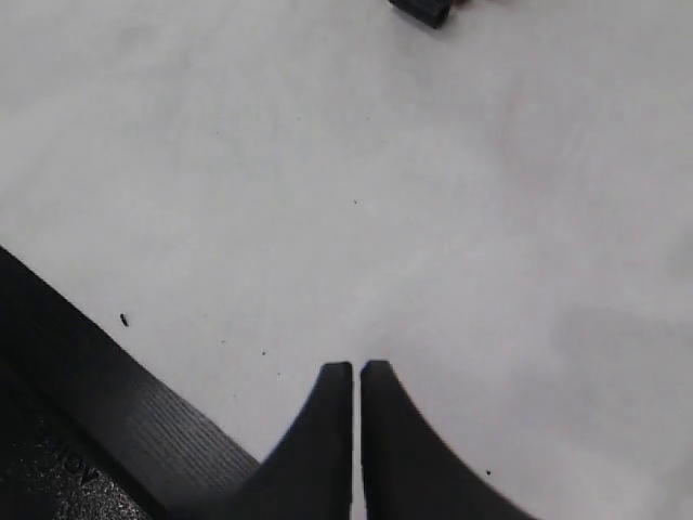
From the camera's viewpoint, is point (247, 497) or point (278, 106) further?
point (278, 106)

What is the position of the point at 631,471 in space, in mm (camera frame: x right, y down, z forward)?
(133, 112, 255)

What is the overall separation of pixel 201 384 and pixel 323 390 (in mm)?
220

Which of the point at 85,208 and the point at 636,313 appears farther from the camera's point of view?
the point at 85,208

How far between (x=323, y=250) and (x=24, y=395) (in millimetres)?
198

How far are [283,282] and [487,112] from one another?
0.492 ft

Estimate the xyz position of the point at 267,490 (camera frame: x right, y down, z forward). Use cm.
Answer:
(-1.1, 3.4, 7.2)

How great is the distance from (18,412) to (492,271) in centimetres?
28.5

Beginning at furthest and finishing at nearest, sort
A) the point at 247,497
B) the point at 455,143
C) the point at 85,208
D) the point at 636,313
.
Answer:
the point at 85,208 > the point at 455,143 > the point at 636,313 > the point at 247,497

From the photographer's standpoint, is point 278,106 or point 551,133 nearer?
point 551,133

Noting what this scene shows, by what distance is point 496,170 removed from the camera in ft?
0.960

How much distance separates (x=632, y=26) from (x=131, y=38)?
0.304 meters

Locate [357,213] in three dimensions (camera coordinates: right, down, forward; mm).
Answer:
(3, -13, 302)

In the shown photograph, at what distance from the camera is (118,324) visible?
1.034 ft

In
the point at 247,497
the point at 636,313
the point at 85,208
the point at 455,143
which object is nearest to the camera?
the point at 247,497

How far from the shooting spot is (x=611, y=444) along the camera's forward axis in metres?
0.259

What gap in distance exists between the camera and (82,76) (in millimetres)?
352

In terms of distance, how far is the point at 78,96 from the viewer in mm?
350

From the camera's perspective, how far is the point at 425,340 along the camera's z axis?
28.2 centimetres

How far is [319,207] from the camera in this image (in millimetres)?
307

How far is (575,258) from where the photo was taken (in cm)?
27.7

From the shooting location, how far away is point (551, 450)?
26.3 cm

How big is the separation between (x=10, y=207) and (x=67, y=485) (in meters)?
0.175
